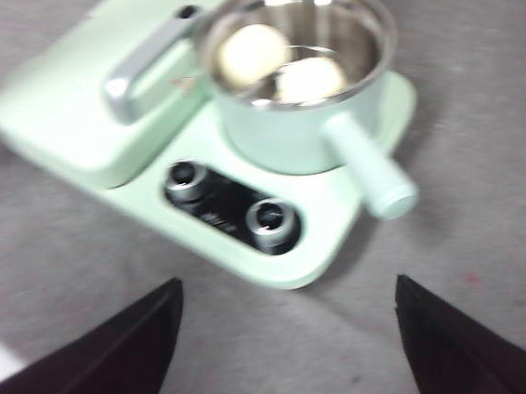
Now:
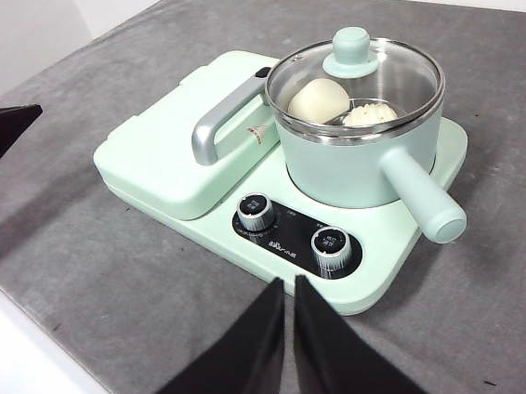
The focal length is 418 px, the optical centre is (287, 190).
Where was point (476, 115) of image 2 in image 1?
[421, 64]
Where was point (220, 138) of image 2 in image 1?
[140, 92]
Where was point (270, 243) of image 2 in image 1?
[205, 216]
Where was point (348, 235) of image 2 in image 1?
[291, 208]
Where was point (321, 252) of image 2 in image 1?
[261, 227]
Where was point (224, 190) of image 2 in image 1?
[149, 152]
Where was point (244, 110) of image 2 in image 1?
[166, 55]
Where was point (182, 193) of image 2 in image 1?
[99, 160]
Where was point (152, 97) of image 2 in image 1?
[60, 28]
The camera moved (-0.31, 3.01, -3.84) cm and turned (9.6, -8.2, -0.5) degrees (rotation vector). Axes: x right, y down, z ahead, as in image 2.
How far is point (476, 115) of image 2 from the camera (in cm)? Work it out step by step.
Match in image 1: (421, 64)
Lens distortion: small
Without the rotation = (421, 64) rotated by (-9.6, 8.2, 0.5) degrees = (485, 134)
Shift in y = 134 − 115 = 19 px
Pixels from centre = 134 − 190 = -56 px
Depth = (focal length × move down − pixels from centre × move ahead) ÷ shift = (418 × 3.01 − (-56) × (-3.84)) ÷ 19 = (1258.18 − 215.04) ÷ 19 = 1043.14 ÷ 19 = 54.9 cm
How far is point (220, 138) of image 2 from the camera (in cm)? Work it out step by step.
Match in image 1: (140, 92)
Lens distortion: small
Without the rotation = (140, 92) rotated by (-9.6, 8.2, 0.5) degrees = (208, 165)
Shift in y = 165 − 138 = 27 px
Pixels from centre = 165 − 190 = -25 px
Depth = (focal length × move down − pixels from centre × move ahead) ÷ shift = (418 × 3.01 − (-25) × (-3.84)) ÷ 27 = (1258.18 − 96) ÷ 27 = 1162.18 ÷ 27 = 43.0 cm
